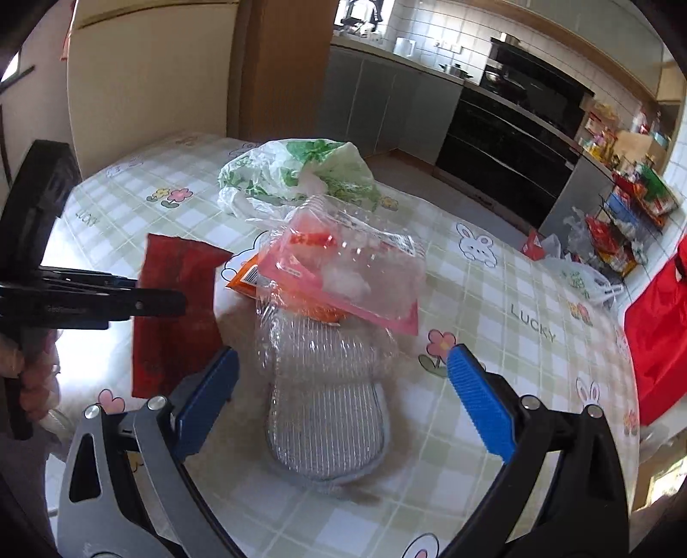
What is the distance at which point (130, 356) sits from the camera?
6.63 inches

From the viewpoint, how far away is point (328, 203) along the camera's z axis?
10.20 inches

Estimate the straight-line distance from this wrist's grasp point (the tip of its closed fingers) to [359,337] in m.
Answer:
0.068

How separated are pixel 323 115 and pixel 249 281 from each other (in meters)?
1.088

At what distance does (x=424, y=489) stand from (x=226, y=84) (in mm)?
925

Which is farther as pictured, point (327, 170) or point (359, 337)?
point (327, 170)

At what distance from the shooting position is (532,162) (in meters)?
1.311

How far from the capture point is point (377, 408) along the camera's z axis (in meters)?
0.174

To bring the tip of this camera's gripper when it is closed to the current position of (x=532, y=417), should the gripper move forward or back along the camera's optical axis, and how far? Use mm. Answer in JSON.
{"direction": "back", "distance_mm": 73}

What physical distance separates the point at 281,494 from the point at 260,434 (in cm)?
4.9

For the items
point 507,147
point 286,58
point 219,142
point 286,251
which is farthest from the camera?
point 507,147

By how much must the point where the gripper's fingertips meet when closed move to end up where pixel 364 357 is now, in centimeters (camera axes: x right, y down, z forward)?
(1.4, 2.5, 6.1)

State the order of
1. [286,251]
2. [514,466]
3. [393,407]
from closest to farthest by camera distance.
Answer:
[514,466]
[393,407]
[286,251]

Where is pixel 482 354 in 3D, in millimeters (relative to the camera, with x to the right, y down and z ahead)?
(148, 85, 246)

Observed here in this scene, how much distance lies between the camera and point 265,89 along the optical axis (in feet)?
2.091

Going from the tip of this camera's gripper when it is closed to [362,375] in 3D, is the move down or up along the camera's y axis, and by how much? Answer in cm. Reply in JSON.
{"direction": "down", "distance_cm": 3.8}

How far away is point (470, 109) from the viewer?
1382mm

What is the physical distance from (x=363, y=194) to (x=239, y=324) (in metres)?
0.214

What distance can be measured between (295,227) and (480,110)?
1.800 meters

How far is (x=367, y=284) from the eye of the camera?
0.228 m

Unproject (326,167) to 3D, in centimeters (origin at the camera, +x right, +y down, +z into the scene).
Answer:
(-2.1, -12.7, 29.5)

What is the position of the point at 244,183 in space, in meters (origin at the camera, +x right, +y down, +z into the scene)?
(-0.128, -0.118, 0.311)

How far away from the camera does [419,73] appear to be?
4.558ft

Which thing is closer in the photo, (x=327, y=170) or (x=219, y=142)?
(x=327, y=170)

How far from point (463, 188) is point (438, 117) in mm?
558

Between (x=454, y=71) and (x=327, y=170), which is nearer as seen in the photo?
(x=327, y=170)

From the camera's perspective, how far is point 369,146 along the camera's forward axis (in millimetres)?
1537
